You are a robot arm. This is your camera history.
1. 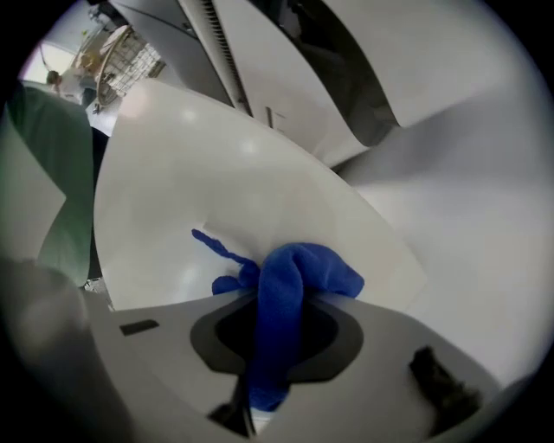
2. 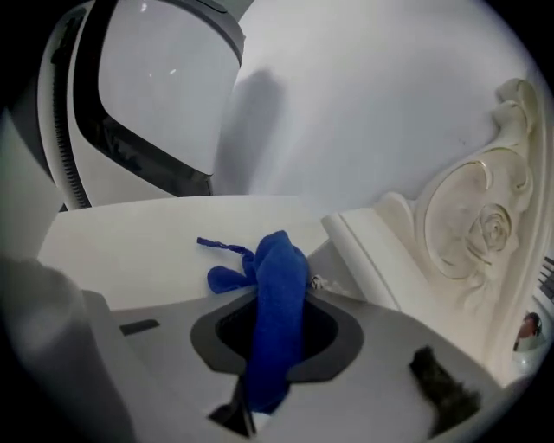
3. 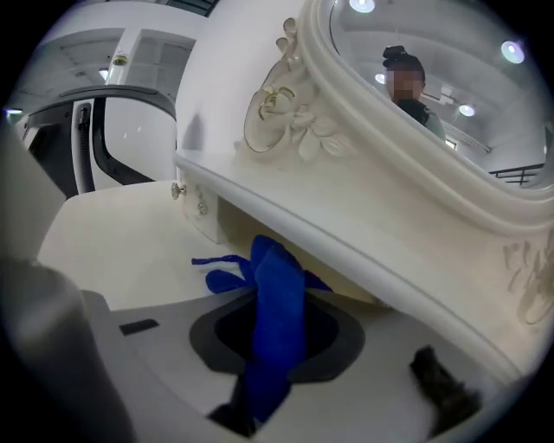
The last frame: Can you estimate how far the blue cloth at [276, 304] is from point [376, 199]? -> ~0.14 meters
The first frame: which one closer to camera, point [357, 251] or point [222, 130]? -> Point [222, 130]
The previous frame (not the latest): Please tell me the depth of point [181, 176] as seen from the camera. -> ~0.25 meters
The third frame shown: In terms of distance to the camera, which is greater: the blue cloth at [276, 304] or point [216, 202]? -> Point [216, 202]
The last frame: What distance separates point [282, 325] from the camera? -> ~0.07 meters
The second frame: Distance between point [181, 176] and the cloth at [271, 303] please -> ~0.31 meters
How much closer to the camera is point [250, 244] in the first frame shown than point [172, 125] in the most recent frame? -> 0.24 meters
